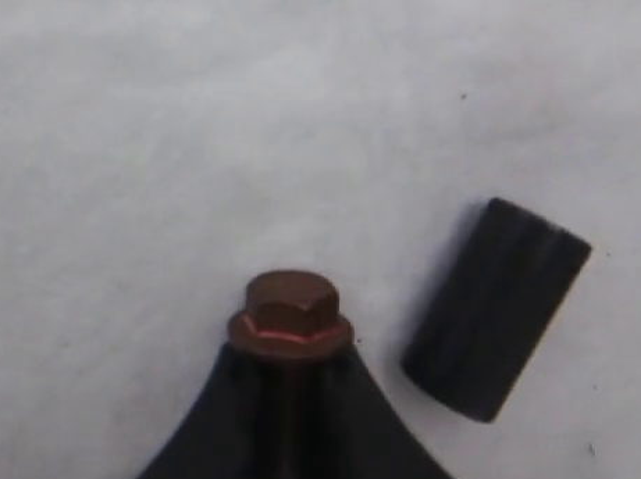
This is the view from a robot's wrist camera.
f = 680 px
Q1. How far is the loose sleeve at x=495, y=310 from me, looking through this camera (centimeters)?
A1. About 11.4 centimeters.

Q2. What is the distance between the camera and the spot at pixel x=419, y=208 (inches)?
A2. About 4.8 inches.

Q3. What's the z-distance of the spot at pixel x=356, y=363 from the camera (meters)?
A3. About 0.105 meters.

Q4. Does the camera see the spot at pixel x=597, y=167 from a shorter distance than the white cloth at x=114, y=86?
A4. No.

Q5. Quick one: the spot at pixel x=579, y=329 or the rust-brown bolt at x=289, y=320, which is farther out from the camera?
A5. The spot at pixel x=579, y=329.

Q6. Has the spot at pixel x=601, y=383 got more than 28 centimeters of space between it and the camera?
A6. No.

